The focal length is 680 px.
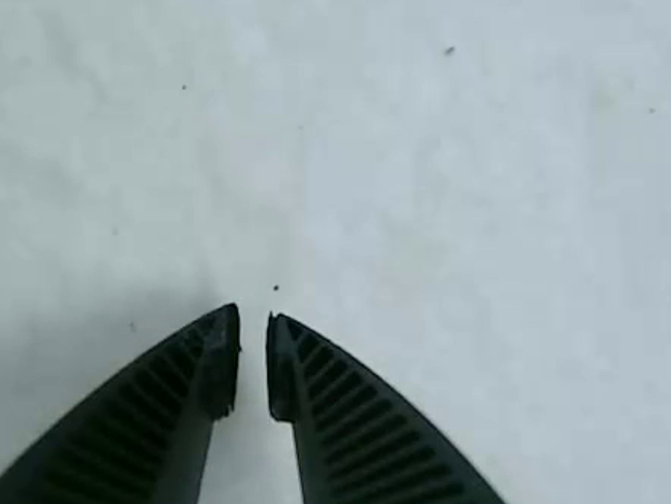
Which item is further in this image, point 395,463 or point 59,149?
point 59,149

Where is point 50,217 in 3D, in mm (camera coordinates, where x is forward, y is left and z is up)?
(167, 71, 9)

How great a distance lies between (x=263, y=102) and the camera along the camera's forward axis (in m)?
0.188

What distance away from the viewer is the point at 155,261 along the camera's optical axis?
172mm

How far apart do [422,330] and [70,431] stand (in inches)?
4.31

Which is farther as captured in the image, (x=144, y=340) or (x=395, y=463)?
(x=144, y=340)

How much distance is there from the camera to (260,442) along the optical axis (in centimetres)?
17.2

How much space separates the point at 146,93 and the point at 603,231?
0.135 meters

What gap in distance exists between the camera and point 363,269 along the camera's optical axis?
18.6 cm

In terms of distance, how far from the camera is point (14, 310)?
0.162 m

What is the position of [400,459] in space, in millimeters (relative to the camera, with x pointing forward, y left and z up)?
(98, -9, -30)

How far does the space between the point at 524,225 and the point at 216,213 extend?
8.8cm

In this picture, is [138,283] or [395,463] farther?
[138,283]

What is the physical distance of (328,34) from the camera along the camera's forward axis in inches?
7.72

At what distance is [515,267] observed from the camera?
197mm

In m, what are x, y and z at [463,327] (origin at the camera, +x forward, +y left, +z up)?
(0.190, -0.035, -0.021)

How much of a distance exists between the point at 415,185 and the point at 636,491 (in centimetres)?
10.3

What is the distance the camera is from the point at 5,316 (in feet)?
0.528

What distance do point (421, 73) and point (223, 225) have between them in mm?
74

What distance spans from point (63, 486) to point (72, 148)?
0.346 ft

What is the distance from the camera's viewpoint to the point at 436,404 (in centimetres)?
18.4
